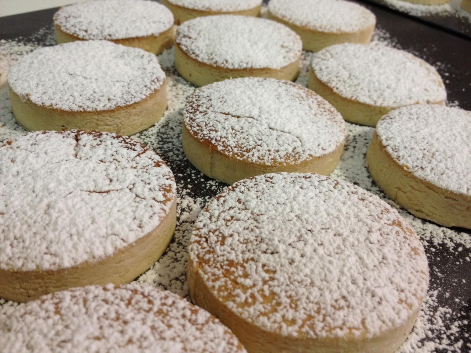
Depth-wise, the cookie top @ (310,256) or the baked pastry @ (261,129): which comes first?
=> the cookie top
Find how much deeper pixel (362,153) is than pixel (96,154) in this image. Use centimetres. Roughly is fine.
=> 4 centimeters
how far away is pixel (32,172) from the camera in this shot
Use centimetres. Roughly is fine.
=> 20 centimeters
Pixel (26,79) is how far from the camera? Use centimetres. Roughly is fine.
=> 24 centimeters
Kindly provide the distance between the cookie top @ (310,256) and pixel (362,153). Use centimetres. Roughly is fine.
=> 8 centimeters
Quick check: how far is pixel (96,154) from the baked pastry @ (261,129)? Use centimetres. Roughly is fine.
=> 6 centimeters
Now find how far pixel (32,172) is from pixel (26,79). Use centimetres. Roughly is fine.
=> 5 centimeters
